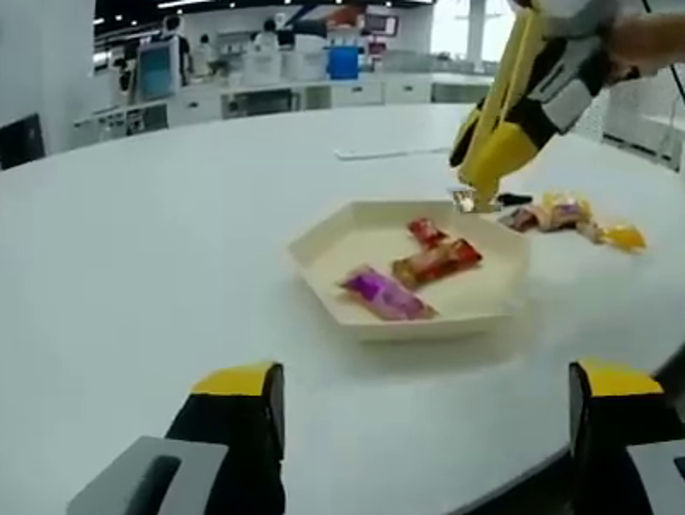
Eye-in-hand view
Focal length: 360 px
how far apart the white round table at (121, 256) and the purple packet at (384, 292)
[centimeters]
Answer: 31.9 centimeters
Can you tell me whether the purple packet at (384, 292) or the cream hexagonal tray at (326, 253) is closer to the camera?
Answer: The purple packet
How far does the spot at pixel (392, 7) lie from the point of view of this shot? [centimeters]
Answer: 507.0 centimeters
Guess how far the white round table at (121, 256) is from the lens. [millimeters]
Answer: 376 millimeters
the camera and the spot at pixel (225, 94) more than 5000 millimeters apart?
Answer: No
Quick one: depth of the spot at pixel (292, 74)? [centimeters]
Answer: 235.2 centimeters
